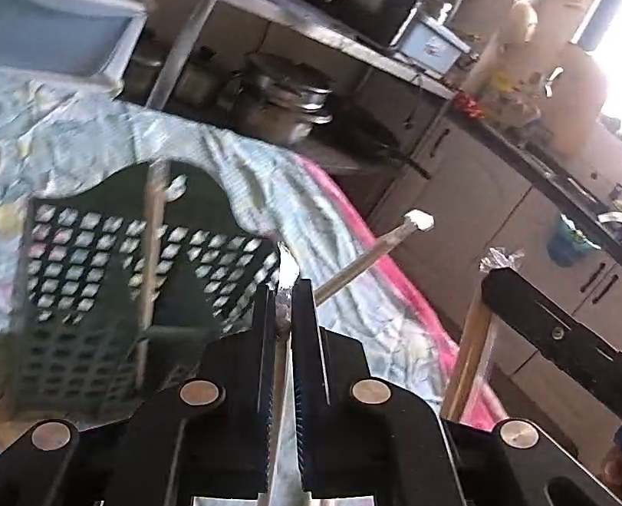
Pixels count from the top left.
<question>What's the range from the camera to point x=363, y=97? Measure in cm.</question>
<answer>182.8</answer>
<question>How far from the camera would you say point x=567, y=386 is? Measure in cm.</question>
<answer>155.3</answer>
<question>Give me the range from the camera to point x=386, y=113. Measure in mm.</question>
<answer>1773</answer>
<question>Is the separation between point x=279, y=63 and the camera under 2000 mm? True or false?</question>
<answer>True.</answer>
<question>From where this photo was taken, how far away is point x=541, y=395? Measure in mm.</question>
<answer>1605</answer>
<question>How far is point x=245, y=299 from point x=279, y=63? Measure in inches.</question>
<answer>39.3</answer>
